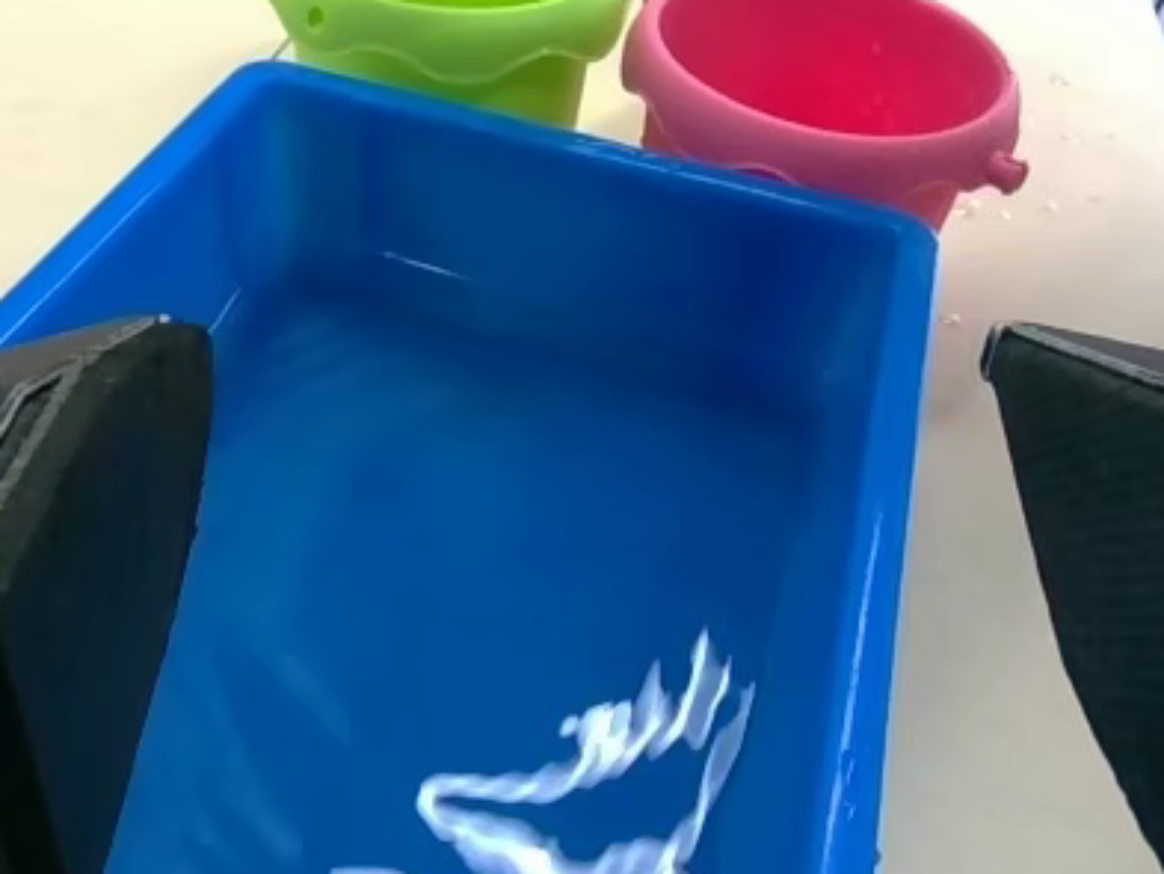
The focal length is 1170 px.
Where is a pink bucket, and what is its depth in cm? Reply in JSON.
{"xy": [824, 78], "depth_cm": 37.6}
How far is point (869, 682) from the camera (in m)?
0.16
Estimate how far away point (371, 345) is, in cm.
33.0
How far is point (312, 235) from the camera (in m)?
0.33
